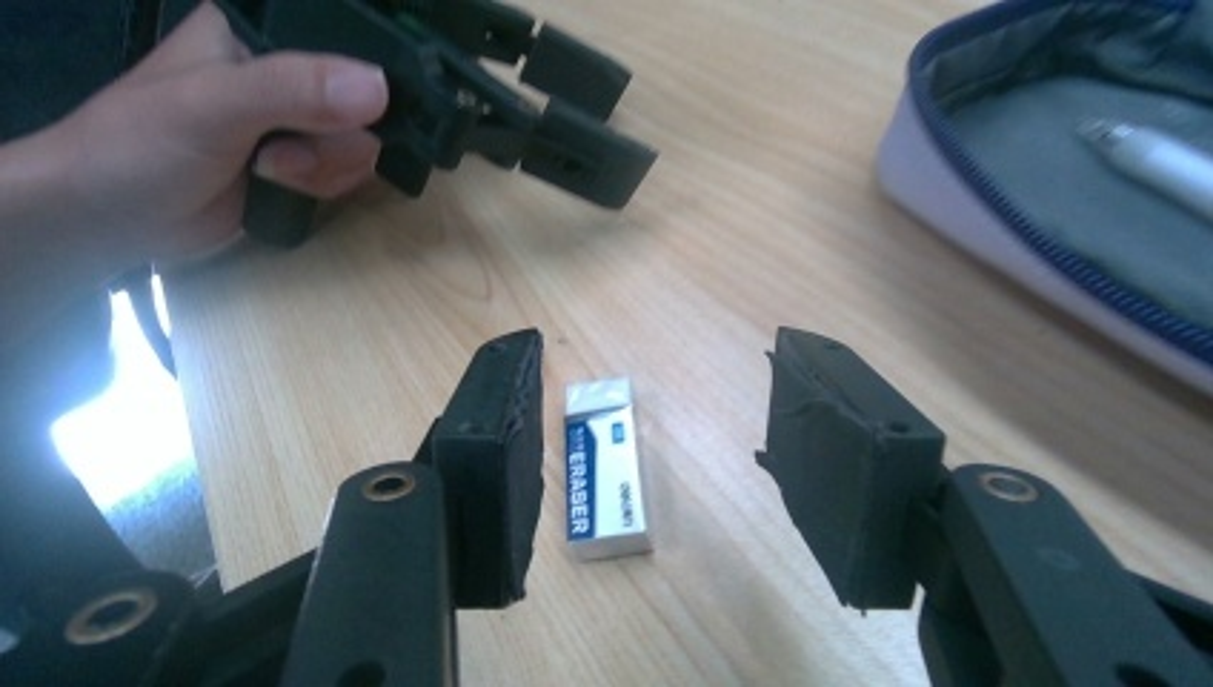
Which is the more distant of the silver pen at pixel <1142, 153> and the small white eraser at pixel <607, 465>? Answer in a sentence.

Measured from the camera, the farther of the silver pen at pixel <1142, 153> and the small white eraser at pixel <607, 465> is the silver pen.

How long is the small white eraser at pixel <607, 465> physically? Answer in a sentence.

The actual length of the small white eraser at pixel <607, 465> is close to 4.4 centimetres.

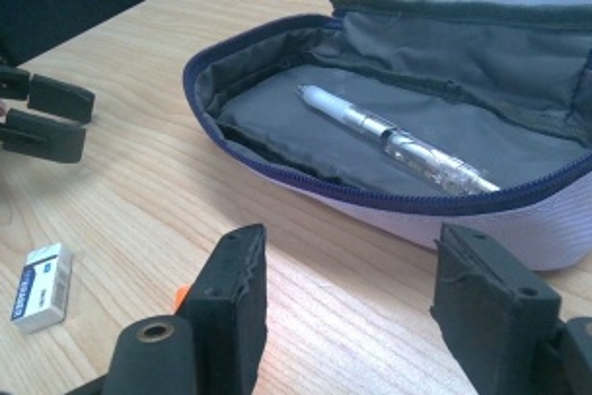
Which is the more distant of the eraser at pixel <41, 287> and the pencil case at pixel <528, 234>? Answer in a sentence.

Measured from the camera, the farther of the eraser at pixel <41, 287> and the pencil case at pixel <528, 234> is the eraser.

